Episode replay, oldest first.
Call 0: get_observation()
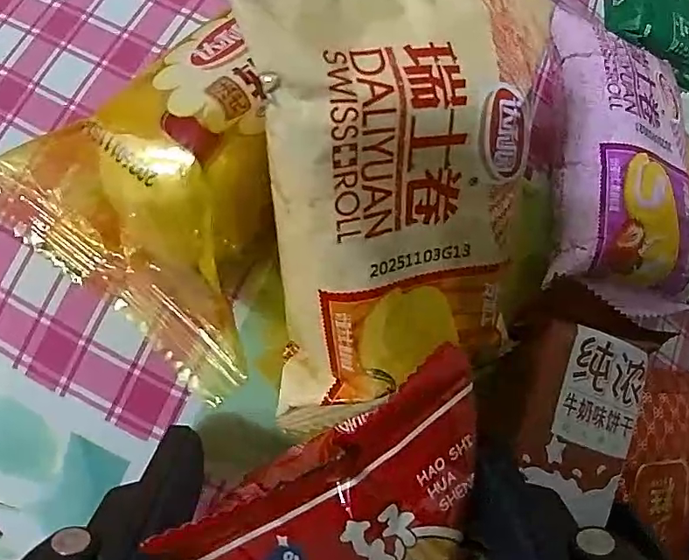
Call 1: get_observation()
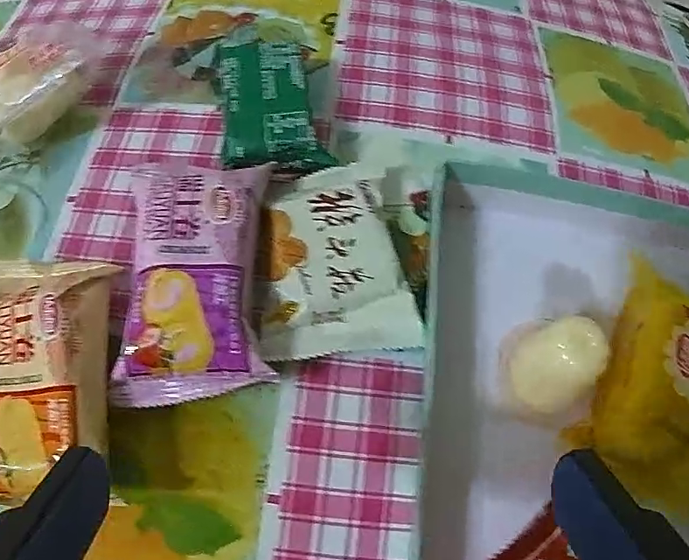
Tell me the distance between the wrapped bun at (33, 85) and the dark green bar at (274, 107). about 12.2 centimeters
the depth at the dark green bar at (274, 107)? about 24.2 centimeters
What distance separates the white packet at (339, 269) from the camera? about 21.6 centimeters
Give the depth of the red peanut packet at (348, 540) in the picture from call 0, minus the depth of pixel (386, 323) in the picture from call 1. -13.1 centimeters
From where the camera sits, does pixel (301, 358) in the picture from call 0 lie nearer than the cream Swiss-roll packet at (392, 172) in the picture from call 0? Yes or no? no
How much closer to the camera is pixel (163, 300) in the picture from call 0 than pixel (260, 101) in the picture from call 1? 14.1 centimeters
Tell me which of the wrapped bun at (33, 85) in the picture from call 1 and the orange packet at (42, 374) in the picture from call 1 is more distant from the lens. the wrapped bun
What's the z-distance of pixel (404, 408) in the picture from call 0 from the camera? about 9.6 centimeters
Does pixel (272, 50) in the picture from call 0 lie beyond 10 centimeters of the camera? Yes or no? no
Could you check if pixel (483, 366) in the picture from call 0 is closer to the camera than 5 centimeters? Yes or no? no
